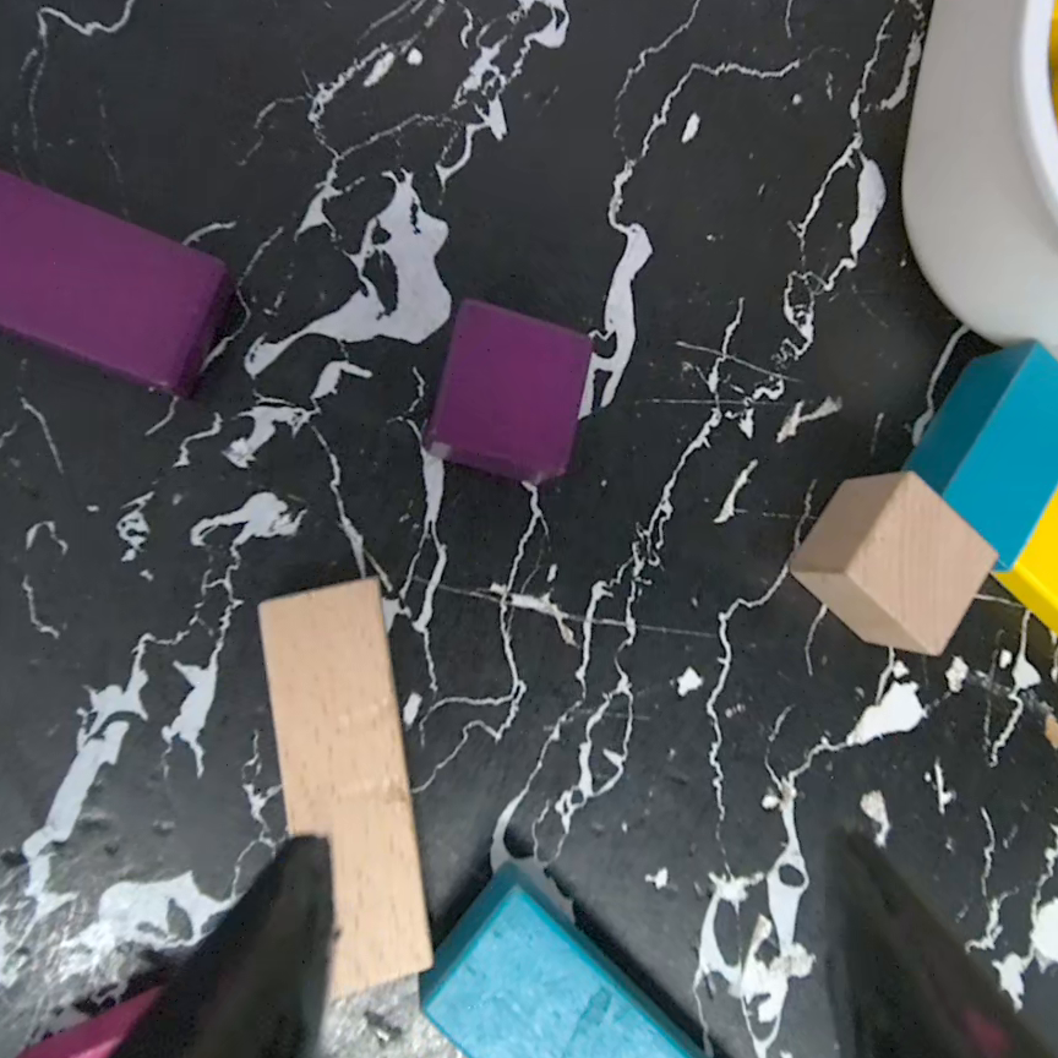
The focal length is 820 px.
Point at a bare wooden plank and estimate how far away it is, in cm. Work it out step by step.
Pixel: (342, 764)
Edges: (282, 799), (408, 780)
Apparent span = sqrt((408 - 282)**2 + (799 - 780)**2) = 127 px
Actual span ~ 2.5 cm
Distance = focal length * actual span / apparent span = 820 * 2.5 / 127 = 16.1 cm
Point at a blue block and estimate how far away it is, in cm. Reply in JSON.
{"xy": [577, 1036], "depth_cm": 17.0}
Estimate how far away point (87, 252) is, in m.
0.170
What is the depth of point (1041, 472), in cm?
20.1
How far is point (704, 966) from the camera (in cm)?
19.3
